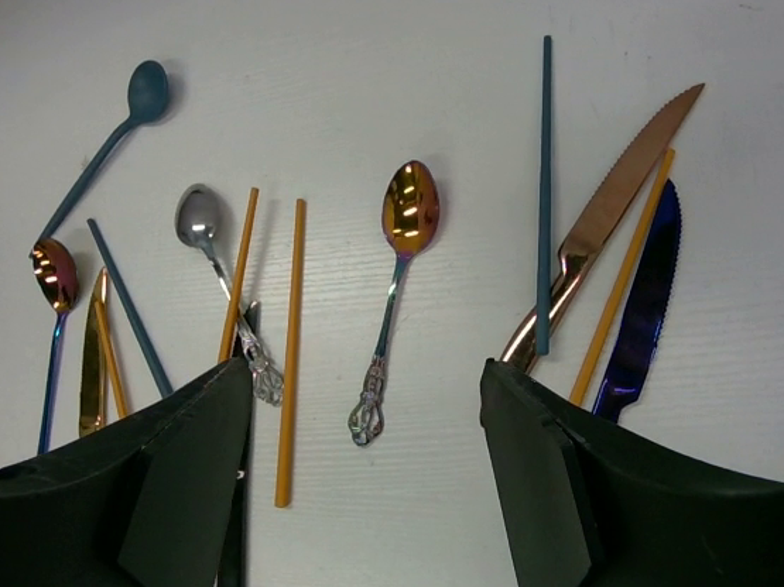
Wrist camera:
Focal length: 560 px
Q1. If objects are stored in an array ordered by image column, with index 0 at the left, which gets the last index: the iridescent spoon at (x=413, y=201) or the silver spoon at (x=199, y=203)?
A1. The iridescent spoon.

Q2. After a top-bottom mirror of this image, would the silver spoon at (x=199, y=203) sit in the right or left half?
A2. Left.

